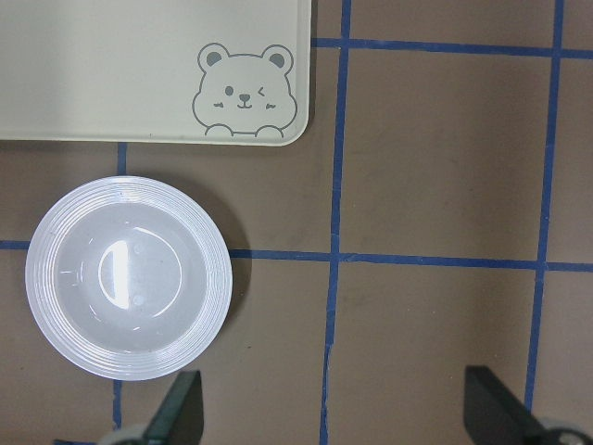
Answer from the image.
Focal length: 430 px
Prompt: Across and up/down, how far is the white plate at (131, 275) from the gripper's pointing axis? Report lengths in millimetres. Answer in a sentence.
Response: The sideways and vertical offset from the gripper's axis to the white plate at (131, 275) is 205 millimetres to the left and 33 millimetres down.

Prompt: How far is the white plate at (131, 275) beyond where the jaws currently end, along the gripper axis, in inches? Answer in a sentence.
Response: The white plate at (131, 275) lies ahead of the gripper tips, along the gripper axis, by 13.0 inches.

